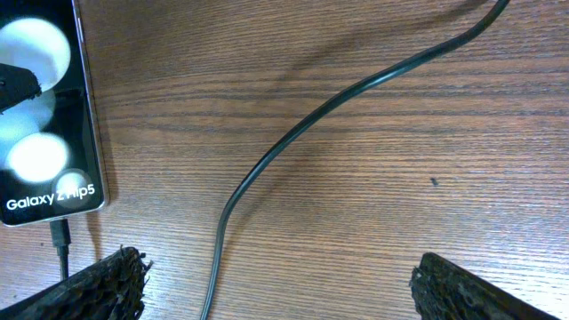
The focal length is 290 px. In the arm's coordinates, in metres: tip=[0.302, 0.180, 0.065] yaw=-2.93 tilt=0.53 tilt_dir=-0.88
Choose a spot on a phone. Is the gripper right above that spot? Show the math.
Phone: pixel (52, 172)
Where the gripper would land: (316, 223)
Gap right in the image ≈ -0.187 m
Gap up in the image ≈ 0.028 m
Image right, in the arm's axes = (cos(yaw), sin(yaw)) = (cos(-2.93), sin(-2.93)) = (-0.978, -0.210)
Image up, in the arm's axes = (-sin(yaw), cos(yaw)) = (0.210, -0.978)
Move = gap right * image right + gap up * image up = -0.187 * (-0.978, -0.210) + 0.028 * (0.210, -0.978) = (0.189, 0.012) m
New position = tip + move = (0.302, 0.180) + (0.189, 0.012) = (0.491, 0.192) m
Distance to move = sqrt(0.189^2 + 0.012^2) = 0.189 m
Lined up (within 0.02 m)? 0.189 >= 0.02, so no
